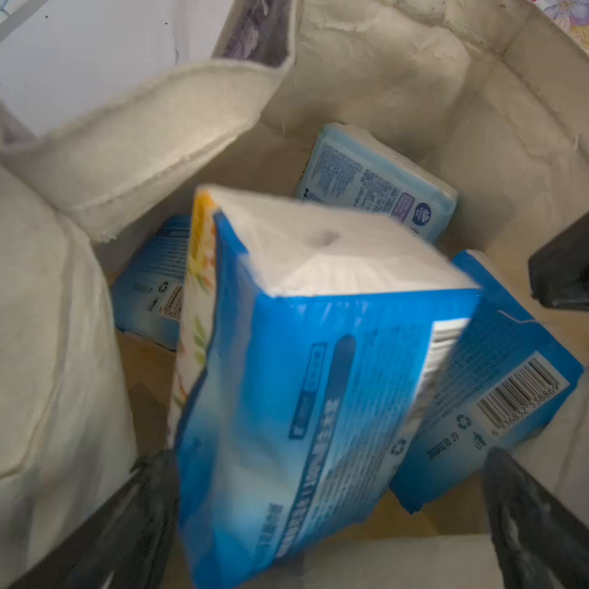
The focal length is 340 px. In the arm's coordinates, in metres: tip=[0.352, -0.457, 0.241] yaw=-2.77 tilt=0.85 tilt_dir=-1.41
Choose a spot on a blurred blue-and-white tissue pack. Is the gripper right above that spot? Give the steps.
Blurred blue-and-white tissue pack: pixel (313, 375)
Going straight down, the gripper lands at: (322, 463)
Error right in the image ≈ -0.007 m
Error up in the image ≈ 0.022 m
Image right, in the arm's axes = (cos(yaw), sin(yaw)) = (cos(-2.77), sin(-2.77)) = (-0.932, -0.363)
Image up, in the arm's axes = (-sin(yaw), cos(yaw)) = (0.363, -0.932)
Move = error right × image right + error up × image up = -0.007 × (-0.932, -0.363) + 0.022 × (0.363, -0.932) = (0.015, -0.018) m
Target = tip + move = (0.352, -0.457) + (0.015, -0.018) = (0.367, -0.475) m
Distance to move = √(0.015² + (-0.018)²) = 0.023 m
Lined up (within 0.02 m)? 0.023 ≥ 0.02, so no
